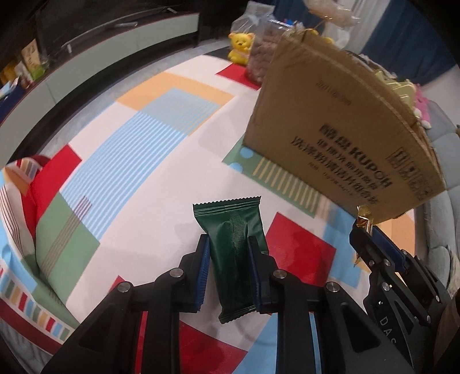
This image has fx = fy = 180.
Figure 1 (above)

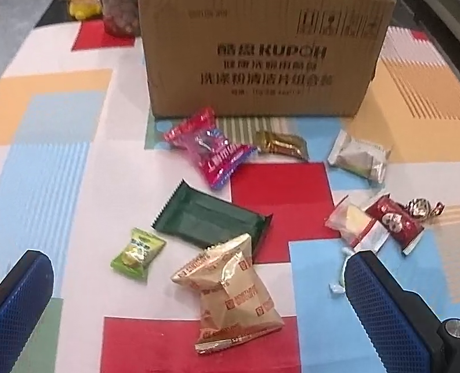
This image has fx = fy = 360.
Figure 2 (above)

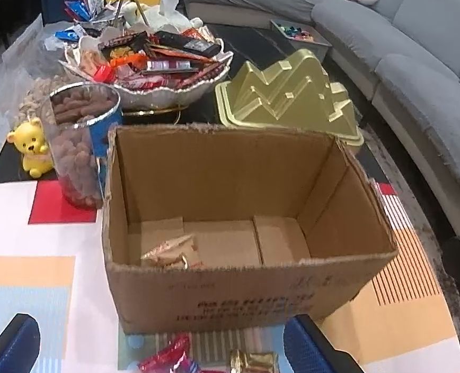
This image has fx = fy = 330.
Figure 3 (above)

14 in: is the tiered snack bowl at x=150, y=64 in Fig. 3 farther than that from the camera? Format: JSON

{"result": true}

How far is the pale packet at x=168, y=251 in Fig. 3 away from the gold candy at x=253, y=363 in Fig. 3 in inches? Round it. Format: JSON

{"result_in": 6}

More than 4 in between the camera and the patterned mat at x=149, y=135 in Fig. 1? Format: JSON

{"result": true}

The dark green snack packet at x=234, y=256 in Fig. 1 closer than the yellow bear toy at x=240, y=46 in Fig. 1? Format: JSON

{"result": true}

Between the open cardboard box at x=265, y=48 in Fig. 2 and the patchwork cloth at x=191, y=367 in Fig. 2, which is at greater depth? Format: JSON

{"result": "open cardboard box"}

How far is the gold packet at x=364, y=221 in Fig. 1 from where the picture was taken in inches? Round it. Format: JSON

{"result_in": 5}

